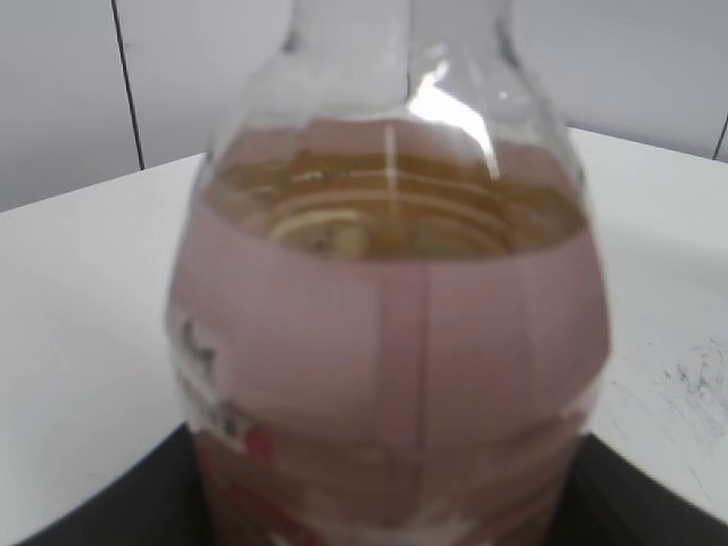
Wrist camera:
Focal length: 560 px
Operator: distance from camera to point (168, 201)? (in inches) Roughly is fine. Format: JSON
Robot: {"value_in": 15}
Operator: What's farther from the viewpoint: point (652, 389) or point (651, 206)? Format: JSON
Robot: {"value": "point (651, 206)"}
Operator: Estimate the camera's range to point (660, 188). (in inches) Roughly is fine. Format: JSON
Robot: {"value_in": 18}
Operator: How far away does point (671, 367) sit from the point where this was shot? (in inches) Roughly is fine. Format: JSON
Robot: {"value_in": 10}
Operator: Work out how far point (65, 265) is from the camera's viewpoint. (in inches) Roughly is fine. Format: JSON
Robot: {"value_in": 12}
Operator: Compute the depth of point (51, 441) in camera coordinates. (in inches) Roughly is fine. Format: JSON
Robot: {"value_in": 8}
